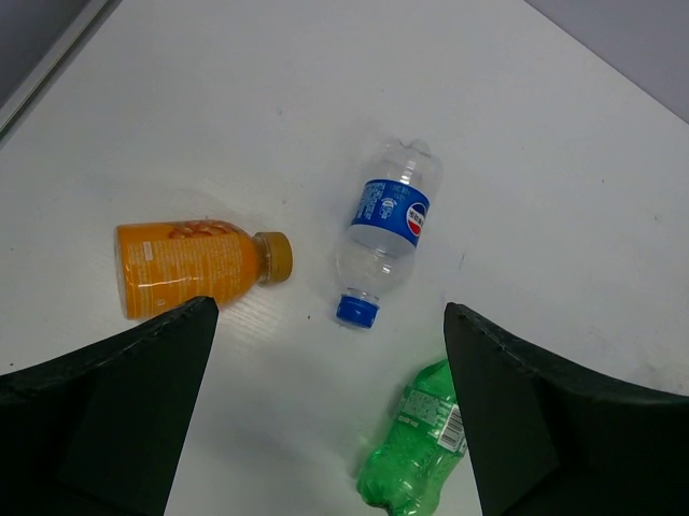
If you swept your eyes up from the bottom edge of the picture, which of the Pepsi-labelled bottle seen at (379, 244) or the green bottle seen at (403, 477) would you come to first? the green bottle
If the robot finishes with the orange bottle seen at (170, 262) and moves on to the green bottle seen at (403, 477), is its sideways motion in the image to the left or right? right
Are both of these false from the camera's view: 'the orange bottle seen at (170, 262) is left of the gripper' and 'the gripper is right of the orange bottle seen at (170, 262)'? no
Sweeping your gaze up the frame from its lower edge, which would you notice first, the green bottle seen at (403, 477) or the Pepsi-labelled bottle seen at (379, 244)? the green bottle
